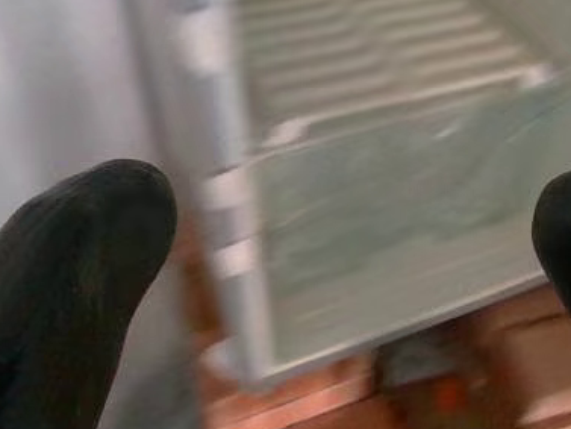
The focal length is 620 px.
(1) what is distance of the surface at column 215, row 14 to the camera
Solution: 35.7 cm
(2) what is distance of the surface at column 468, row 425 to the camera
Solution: 85.0 cm
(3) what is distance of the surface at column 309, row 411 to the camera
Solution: 81.5 cm
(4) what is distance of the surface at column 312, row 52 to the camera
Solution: 61.6 cm
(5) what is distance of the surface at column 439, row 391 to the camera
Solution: 88.7 cm
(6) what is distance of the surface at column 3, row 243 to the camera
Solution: 7.2 cm
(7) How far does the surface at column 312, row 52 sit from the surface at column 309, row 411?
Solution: 46.2 cm
